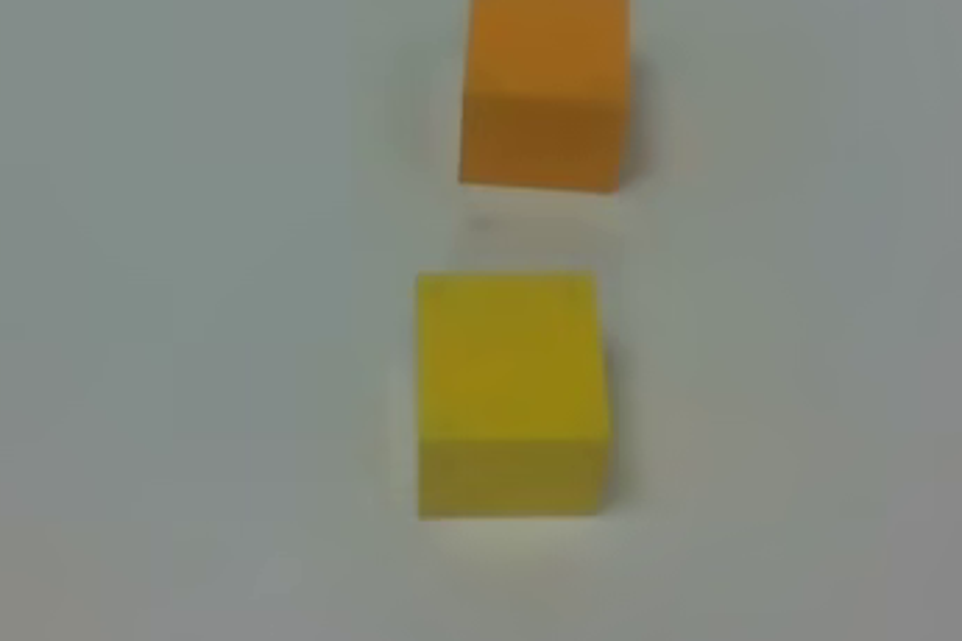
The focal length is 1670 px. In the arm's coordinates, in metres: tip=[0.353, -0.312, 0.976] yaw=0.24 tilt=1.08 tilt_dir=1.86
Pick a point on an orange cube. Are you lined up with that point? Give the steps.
Orange cube: pixel (547, 76)
Going straight down, the gripper lands: below the image
Error right in the image ≈ 0.026 m
Error up in the image ≈ 0.212 m
Image right, in the arm's axes = (cos(yaw), sin(yaw)) = (cos(0.24), sin(0.24)) = (0.971, 0.238)
Image up, in the arm's axes = (-sin(yaw), cos(yaw)) = (-0.238, 0.971)
Move = error right * image right + error up * image up = 0.026 * (0.971, 0.238) + 0.212 * (-0.238, 0.971) = (-0.025, 0.212) m
Goal = tip + move = (0.353, -0.312) + (-0.025, 0.212) = (0.328, -0.100) m
Distance to move = sqrt((-0.025)^2 + 0.212^2) = 0.213 m
Lined up (within 0.02 m)? 0.213 >= 0.02, so no
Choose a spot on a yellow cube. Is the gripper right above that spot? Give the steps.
Yellow cube: pixel (514, 411)
Going straight down, the gripper lands: below the image
Error right in the image ≈ 0.012 m
Error up in the image ≈ 0.125 m
Image right, in the arm's axes = (cos(yaw), sin(yaw)) = (cos(0.24), sin(0.24)) = (0.971, 0.238)
Image up, in the arm's axes = (-sin(yaw), cos(yaw)) = (-0.238, 0.971)
Move = error right * image right + error up * image up = 0.012 * (0.971, 0.238) + 0.125 * (-0.238, 0.971) = (-0.018, 0.124) m
Goal = tip + move = (0.353, -0.312) + (-0.018, 0.124) = (0.335, -0.188) m
Distance to move = sqrt((-0.018)^2 + 0.124^2) = 0.125 m
Lined up (within 0.02 m)? 0.125 >= 0.02, so no
